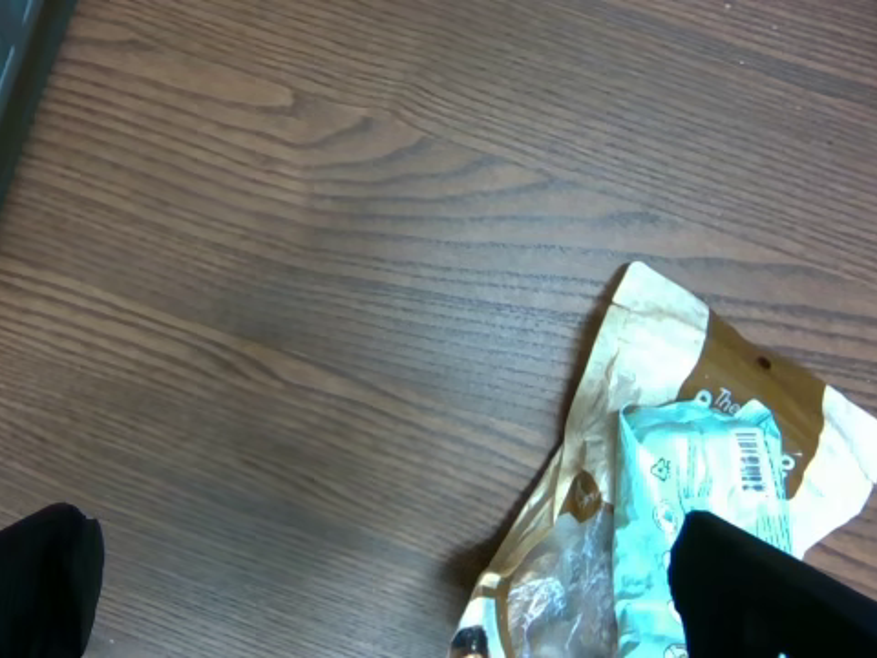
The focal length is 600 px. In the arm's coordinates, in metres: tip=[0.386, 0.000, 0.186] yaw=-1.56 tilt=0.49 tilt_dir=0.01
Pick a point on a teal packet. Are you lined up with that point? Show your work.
Teal packet: at (698, 459)
Spot straight below the gripper: (372, 412)
Gap right in the image ≈ 0.132 m
Gap up in the image ≈ -0.012 m
Image right, in the arm's axes = (cos(yaw), sin(yaw)) = (cos(-1.56), sin(-1.56)) = (0.011, -1.000)
Image up, in the arm's axes = (-sin(yaw), cos(yaw)) = (1.000, 0.011)
Move = gap right * image right + gap up * image up = 0.132 * (0.011, -1.000) + (-0.012) * (1.000, 0.011) = (-0.011, -0.132) m
Goal = tip + move = (0.386, 0.000) + (-0.011, -0.132) = (0.375, -0.132) m
Length of the move = sqrt((-0.011)^2 + (-0.132)^2) = 0.132 m
Lined up (within 0.02 m)? 0.132 >= 0.02, so no
